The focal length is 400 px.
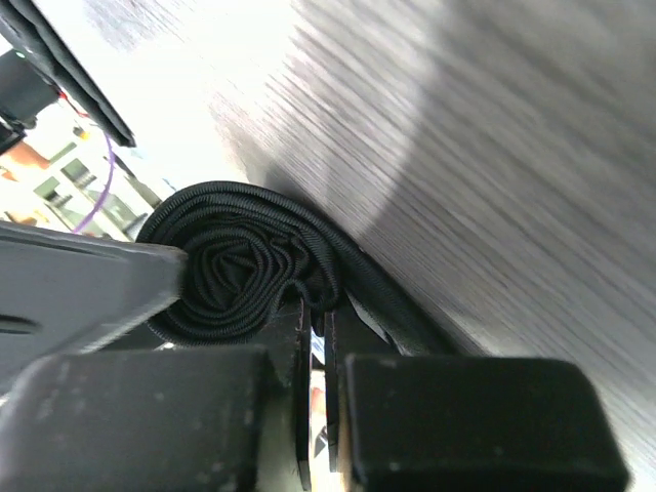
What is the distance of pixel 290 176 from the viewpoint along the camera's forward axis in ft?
0.376

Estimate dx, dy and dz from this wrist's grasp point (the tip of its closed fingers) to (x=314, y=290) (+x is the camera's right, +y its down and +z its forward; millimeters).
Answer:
(-2, -4, -28)

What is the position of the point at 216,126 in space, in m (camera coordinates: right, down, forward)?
(-0.038, -0.040, 0.133)

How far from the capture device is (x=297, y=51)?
64 mm

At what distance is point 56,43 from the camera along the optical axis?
0.825 feet

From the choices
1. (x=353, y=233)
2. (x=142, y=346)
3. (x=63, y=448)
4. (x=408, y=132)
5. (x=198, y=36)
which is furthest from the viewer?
(x=142, y=346)

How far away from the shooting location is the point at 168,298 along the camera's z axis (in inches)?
4.02

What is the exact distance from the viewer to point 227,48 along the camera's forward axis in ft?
0.271

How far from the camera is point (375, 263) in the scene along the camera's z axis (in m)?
0.112

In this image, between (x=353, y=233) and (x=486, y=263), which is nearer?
(x=486, y=263)

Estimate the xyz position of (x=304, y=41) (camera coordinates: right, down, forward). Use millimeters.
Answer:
(-4, -31, 61)

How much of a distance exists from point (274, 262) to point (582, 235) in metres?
0.091

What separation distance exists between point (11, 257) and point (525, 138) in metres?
0.113

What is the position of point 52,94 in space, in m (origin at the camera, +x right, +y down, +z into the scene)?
(-0.301, -0.164, 0.432)

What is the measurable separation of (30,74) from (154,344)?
15.83 inches

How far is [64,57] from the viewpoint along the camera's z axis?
0.262 metres

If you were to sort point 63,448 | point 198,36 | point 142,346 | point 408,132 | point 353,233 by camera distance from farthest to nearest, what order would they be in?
point 142,346 → point 353,233 → point 198,36 → point 408,132 → point 63,448

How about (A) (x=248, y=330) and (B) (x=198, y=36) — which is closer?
(B) (x=198, y=36)

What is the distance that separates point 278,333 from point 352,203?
3.5 cm

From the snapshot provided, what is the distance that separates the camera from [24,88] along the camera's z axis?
414mm

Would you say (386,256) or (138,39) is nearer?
(386,256)

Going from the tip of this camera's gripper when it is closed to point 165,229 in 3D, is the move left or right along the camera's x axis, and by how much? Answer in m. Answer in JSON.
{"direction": "left", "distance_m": 0.047}

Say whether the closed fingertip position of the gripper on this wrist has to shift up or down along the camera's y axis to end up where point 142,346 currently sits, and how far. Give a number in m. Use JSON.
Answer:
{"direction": "down", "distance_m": 0.026}

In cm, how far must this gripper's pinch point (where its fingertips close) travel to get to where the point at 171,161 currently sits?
19.6

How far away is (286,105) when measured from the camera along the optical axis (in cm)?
8.2

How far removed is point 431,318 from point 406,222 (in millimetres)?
43

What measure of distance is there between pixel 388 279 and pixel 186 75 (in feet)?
0.272
